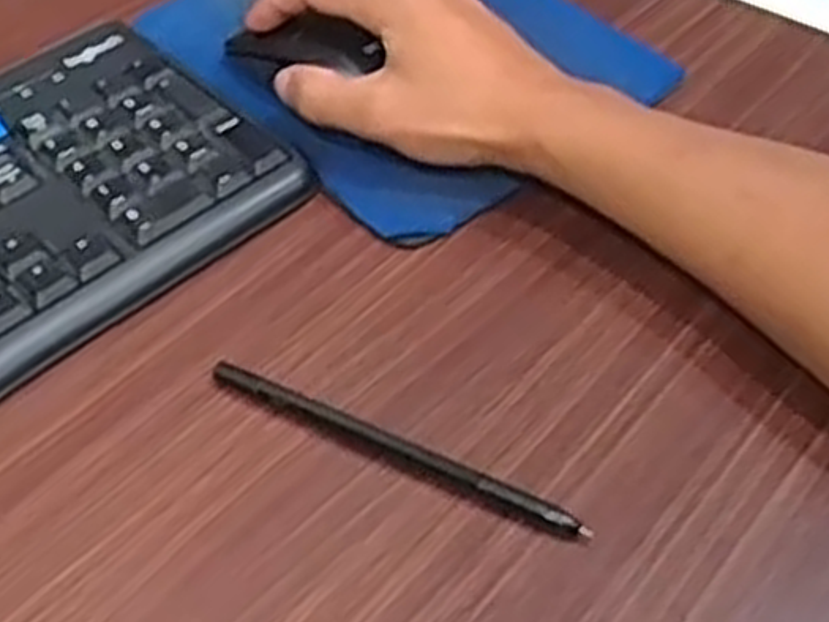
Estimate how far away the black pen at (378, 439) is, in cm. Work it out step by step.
Edges: (214, 366), (589, 535)
Physical span parallel to the image plane ≈ 13.8 cm
Span in the image = sqrt((589 - 214)^2 + (535 - 366)^2) = 411 px
Focal length ≈ 1230 px
Distance = focal length * physical span / span in the image = 1230 * 13.8 / 411 = 41.3 cm
